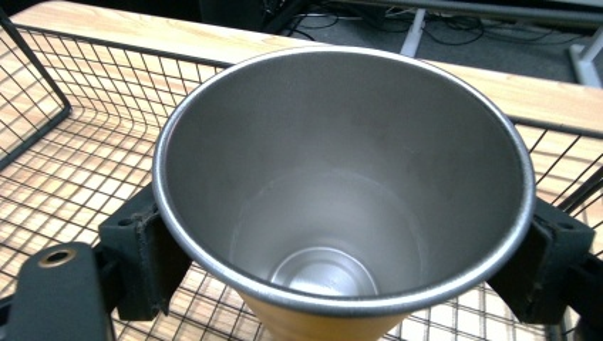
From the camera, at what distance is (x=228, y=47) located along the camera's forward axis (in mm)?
326

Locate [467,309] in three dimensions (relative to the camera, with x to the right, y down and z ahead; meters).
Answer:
(0.085, 0.071, 0.156)

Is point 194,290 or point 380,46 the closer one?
point 194,290

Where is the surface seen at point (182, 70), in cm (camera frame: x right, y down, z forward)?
(-11.6, -9.8, 30.1)

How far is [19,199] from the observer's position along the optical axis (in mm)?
207

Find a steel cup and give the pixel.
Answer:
(342, 185)

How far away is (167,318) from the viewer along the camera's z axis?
0.16m

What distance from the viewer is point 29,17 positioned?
0.38 m

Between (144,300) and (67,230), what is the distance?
0.551 feet

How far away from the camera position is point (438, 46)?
1477mm

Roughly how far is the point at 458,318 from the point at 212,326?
0.404ft

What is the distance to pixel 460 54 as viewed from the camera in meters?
1.43

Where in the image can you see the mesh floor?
(64, 171)

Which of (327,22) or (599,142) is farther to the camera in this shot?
(327,22)

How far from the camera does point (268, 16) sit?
1.49 meters

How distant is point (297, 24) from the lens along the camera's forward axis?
167.0 cm

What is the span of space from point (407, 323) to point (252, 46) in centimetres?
29.1

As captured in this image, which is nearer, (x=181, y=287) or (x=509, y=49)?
(x=181, y=287)

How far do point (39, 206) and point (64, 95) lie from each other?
0.10 metres
